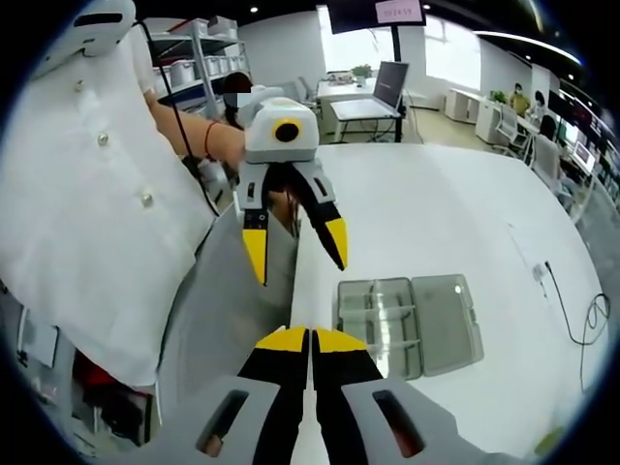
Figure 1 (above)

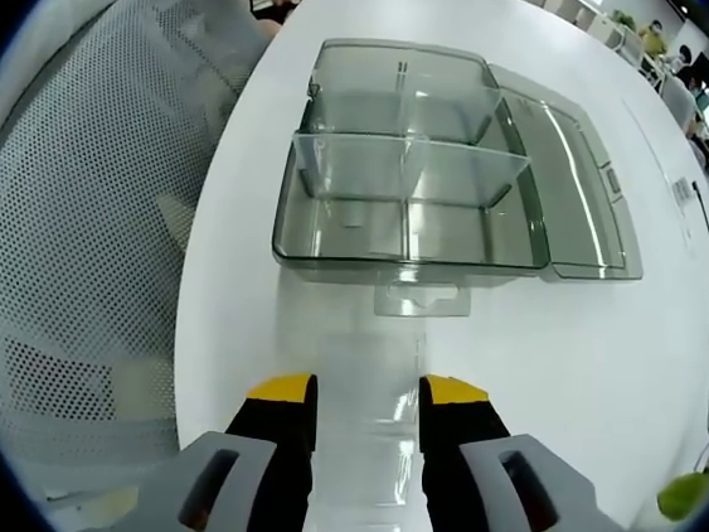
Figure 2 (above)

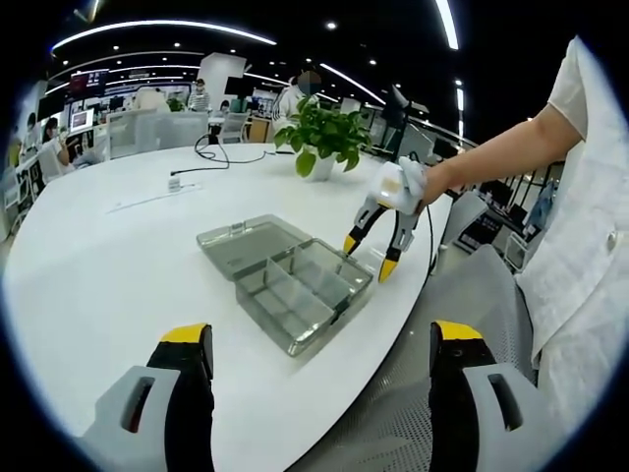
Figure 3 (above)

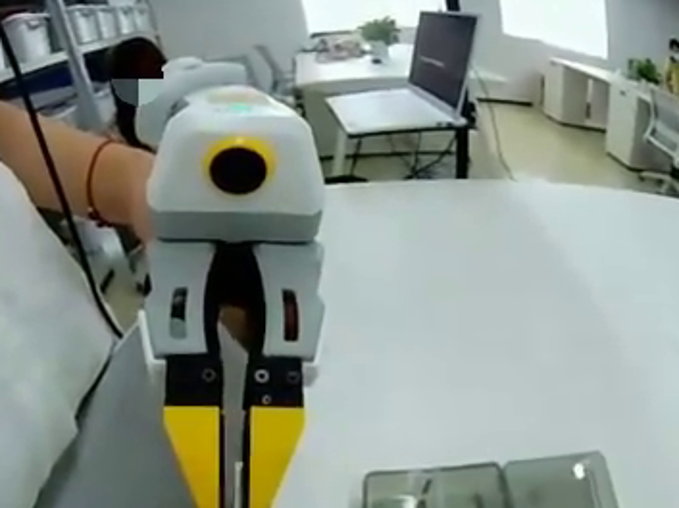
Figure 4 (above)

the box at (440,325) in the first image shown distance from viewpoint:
25.2 cm.
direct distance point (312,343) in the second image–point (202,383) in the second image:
7.4 cm.
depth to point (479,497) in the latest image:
29.8 cm.
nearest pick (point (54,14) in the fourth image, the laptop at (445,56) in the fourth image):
The laptop at (445,56) in the fourth image.
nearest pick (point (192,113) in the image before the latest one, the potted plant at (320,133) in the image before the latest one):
The potted plant at (320,133) in the image before the latest one.
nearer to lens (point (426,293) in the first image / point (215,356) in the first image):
Point (215,356) in the first image.
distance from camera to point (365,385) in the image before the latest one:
19.1 cm.
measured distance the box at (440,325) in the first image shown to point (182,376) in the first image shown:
36.2 cm.
